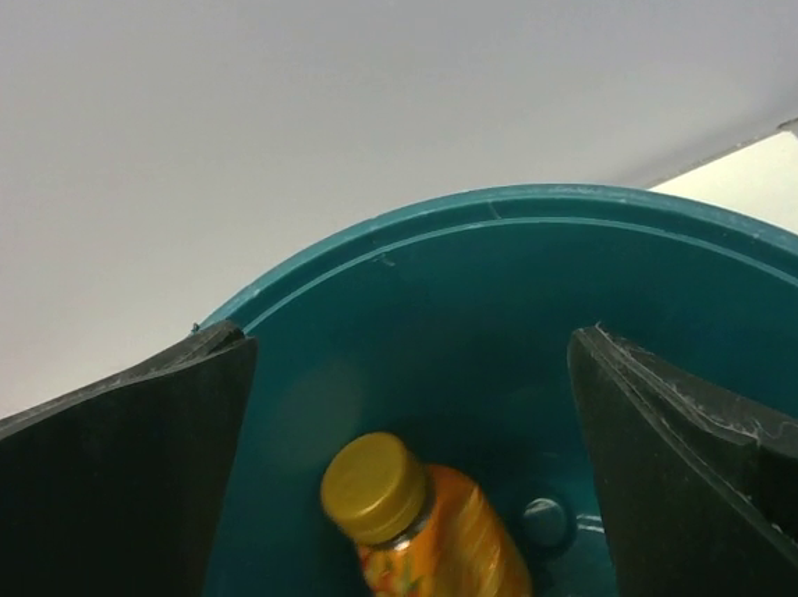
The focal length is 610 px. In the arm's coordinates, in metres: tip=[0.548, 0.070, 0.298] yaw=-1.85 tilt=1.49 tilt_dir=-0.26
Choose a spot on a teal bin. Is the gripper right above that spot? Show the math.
Teal bin: at (411, 322)
Spot straight below the gripper: (530, 511)
Offset right in the picture ≈ -0.016 m
Offset up in the picture ≈ 0.034 m
Picture right, in the arm's axes = (cos(yaw), sin(yaw)) = (cos(-1.85), sin(-1.85)) = (-0.276, -0.961)
Picture up, in the arm's axes = (-sin(yaw), cos(yaw)) = (0.961, -0.276)
Move = offset right · picture right + offset up · picture up = -0.016 · (-0.276, -0.961) + 0.034 · (0.961, -0.276) = (0.037, 0.006) m
Goal = tip + move = (0.548, 0.070) + (0.037, 0.006) = (0.585, 0.076) m
Distance to move = √(0.037² + 0.006²) = 0.037 m
Lined up (within 0.02 m)? 0.037 ≥ 0.02, so no
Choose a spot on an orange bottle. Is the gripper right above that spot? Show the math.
Orange bottle: at (411, 510)
Spot straight below the gripper: (530, 511)
Offset right in the picture ≈ -0.031 m
Offset up in the picture ≈ -0.017 m
Picture right, in the arm's axes = (cos(yaw), sin(yaw)) = (cos(-1.85), sin(-1.85)) = (-0.276, -0.961)
Picture up, in the arm's axes = (-sin(yaw), cos(yaw)) = (0.961, -0.276)
Move = offset right · picture right + offset up · picture up = -0.031 · (-0.276, -0.961) + (-0.017) · (0.961, -0.276) = (-0.008, 0.034) m
Goal = tip + move = (0.548, 0.070) + (-0.008, 0.034) = (0.540, 0.104) m
Distance to move = √((-0.008)² + 0.034²) = 0.035 m
Lined up (within 0.02 m)? 0.035 ≥ 0.02, so no
